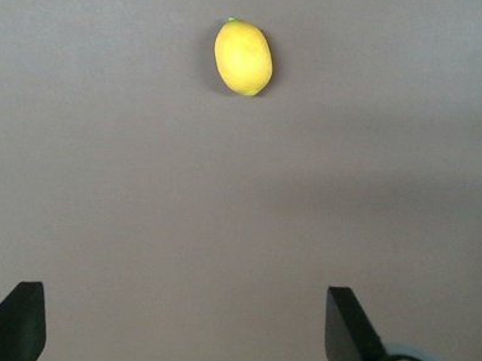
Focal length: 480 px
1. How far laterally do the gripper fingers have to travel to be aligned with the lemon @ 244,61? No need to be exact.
Right by 40mm
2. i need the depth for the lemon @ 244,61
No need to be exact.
530mm
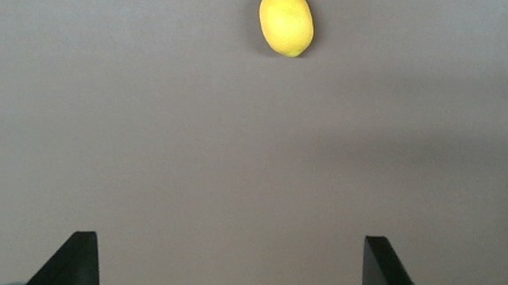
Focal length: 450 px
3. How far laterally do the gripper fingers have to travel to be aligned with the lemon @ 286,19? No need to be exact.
Right by 40mm
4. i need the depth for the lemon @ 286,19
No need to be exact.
530mm
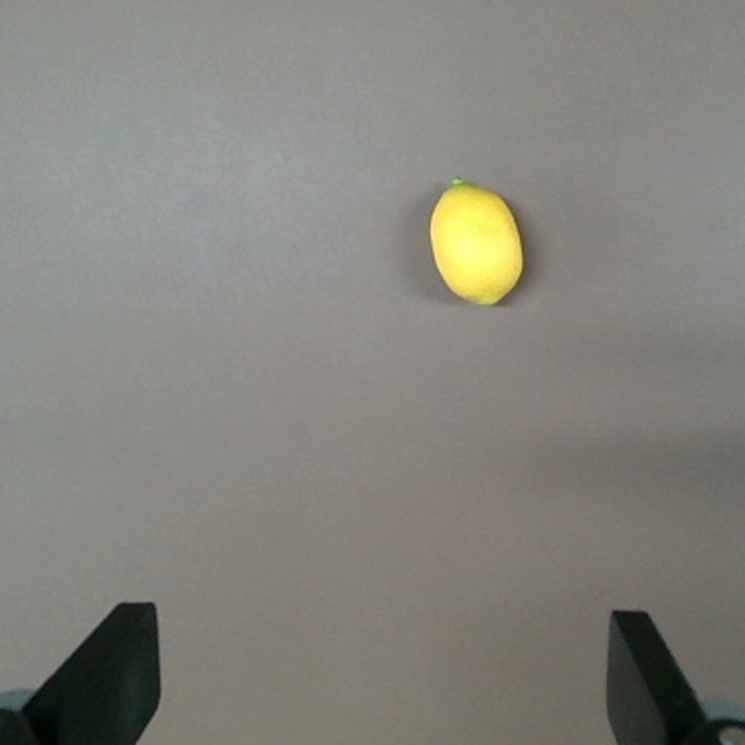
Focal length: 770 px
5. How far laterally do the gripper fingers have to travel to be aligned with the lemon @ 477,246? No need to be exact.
Right by 40mm
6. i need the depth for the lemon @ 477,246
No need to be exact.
529mm
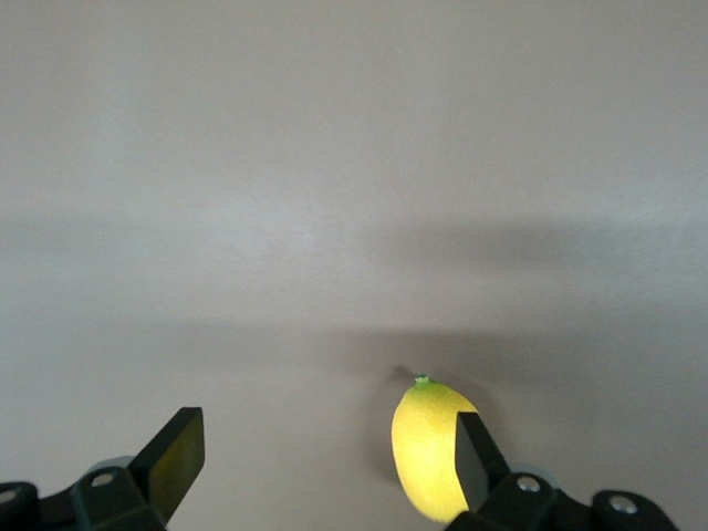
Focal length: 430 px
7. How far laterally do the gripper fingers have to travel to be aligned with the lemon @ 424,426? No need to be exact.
Right by 51mm
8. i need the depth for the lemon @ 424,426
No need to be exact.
263mm
